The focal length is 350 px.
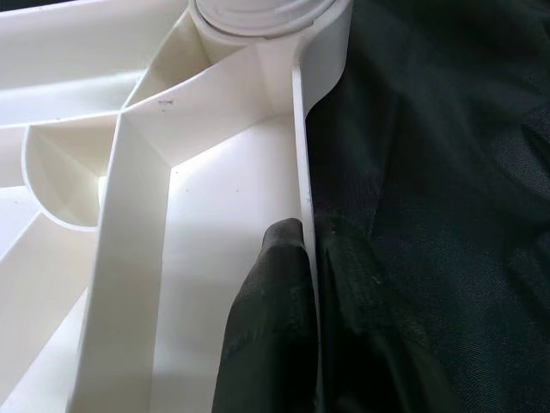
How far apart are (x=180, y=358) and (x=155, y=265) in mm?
33

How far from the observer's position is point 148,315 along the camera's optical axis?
0.118 metres

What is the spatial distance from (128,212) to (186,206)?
0.020 metres

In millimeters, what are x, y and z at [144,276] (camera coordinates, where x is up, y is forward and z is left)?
(-25, 120, 45)

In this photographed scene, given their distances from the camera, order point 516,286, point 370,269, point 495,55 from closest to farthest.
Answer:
1. point 370,269
2. point 516,286
3. point 495,55

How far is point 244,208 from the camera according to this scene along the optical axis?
0.132 meters

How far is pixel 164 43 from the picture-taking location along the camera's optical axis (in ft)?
0.361

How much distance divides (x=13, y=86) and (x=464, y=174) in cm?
17.4

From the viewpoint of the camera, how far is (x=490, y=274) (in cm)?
10.2

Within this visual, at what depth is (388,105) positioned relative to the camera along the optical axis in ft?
0.421

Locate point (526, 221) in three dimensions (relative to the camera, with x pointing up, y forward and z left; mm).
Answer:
(-5, 107, -77)

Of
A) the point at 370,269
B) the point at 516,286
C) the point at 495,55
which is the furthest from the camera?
the point at 495,55

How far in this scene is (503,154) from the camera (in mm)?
117

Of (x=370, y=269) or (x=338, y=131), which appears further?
(x=338, y=131)

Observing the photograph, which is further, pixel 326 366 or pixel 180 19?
pixel 180 19

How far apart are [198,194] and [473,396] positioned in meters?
0.107

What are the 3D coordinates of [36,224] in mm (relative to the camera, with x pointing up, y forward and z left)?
(-7, 119, 83)

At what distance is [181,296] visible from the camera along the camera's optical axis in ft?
0.402

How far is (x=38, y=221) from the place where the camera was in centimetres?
12.0

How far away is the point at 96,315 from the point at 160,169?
6.2 centimetres

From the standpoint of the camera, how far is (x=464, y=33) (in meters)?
0.136

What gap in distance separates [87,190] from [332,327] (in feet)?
0.330
